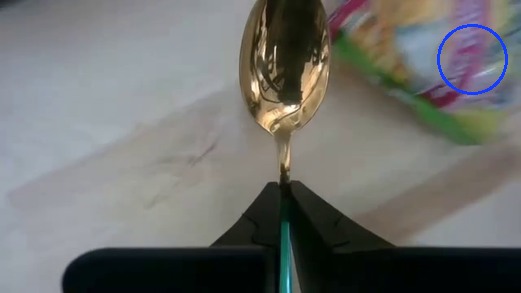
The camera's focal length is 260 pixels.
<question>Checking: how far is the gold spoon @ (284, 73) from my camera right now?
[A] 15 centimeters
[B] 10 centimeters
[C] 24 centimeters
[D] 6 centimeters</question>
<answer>B</answer>
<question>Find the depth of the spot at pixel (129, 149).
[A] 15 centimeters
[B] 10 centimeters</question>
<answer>A</answer>
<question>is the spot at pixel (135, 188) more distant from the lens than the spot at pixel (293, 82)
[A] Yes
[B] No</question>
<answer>A</answer>
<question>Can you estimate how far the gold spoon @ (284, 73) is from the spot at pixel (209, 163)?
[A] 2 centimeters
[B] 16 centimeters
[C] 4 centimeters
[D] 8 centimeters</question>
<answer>D</answer>
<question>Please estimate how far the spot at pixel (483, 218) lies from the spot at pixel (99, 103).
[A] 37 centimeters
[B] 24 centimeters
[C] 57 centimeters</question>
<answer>B</answer>
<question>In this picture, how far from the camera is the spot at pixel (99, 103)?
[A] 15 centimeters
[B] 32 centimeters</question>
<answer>A</answer>
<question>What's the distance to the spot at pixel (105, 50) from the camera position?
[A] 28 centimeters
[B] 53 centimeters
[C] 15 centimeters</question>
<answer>C</answer>
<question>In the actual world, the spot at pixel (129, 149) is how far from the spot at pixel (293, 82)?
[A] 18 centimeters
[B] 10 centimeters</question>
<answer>B</answer>
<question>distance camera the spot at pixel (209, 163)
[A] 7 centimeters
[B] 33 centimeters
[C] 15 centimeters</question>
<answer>C</answer>
